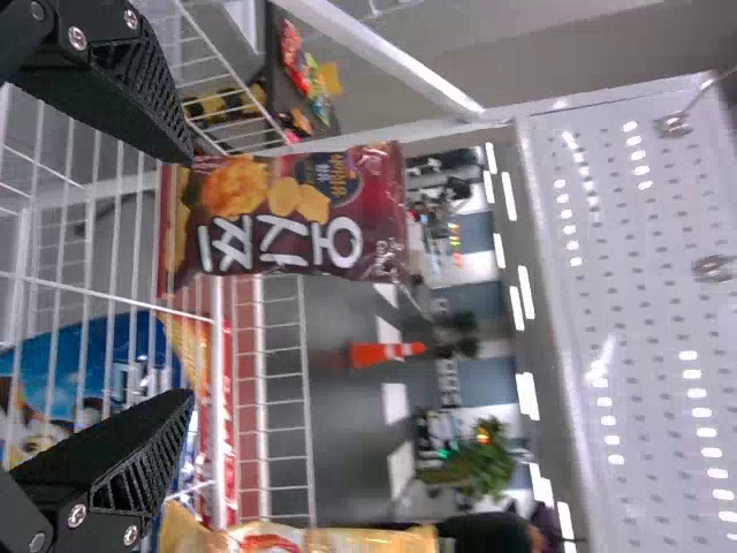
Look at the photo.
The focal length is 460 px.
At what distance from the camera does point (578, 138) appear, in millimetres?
Somewhere near 461 mm.
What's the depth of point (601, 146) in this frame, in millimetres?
The camera is 455 mm from point (601, 146).
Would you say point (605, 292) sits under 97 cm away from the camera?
Yes
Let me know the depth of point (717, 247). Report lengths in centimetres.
Somewhere near 41.4 cm.
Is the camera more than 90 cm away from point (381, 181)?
No
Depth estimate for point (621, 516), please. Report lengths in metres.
0.380 m.
